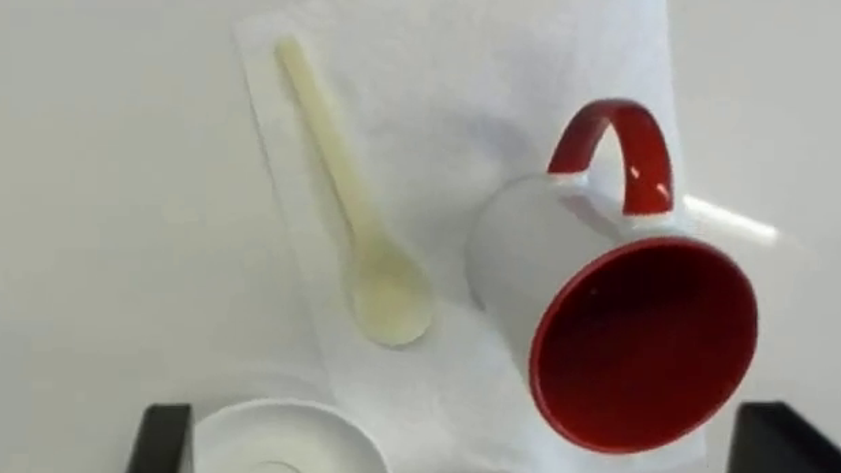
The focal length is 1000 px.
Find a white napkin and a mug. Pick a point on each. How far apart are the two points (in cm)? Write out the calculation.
White napkin: pixel (468, 48), depth ≈ 42.1 cm
Mug: pixel (620, 305), depth ≈ 43.2 cm
Difference in the image plane ≈ 12.7 cm
Depth difference = 43.2 − 42.1 = 1.1 cm
Distance = √(difference in the image plane² + depth difference²) = √(12.7² + 1.1²) = 12.7 cm
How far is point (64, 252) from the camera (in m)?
0.440
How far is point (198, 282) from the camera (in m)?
0.452
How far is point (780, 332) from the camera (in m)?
0.498
